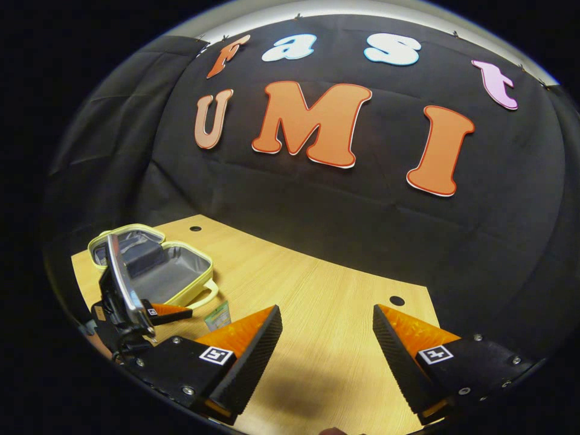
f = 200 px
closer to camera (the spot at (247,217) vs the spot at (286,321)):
the spot at (286,321)
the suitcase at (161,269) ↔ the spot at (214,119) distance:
64.6 centimeters
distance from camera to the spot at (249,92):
59.6 centimeters
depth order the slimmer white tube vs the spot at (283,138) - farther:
no slimmer white tube visible
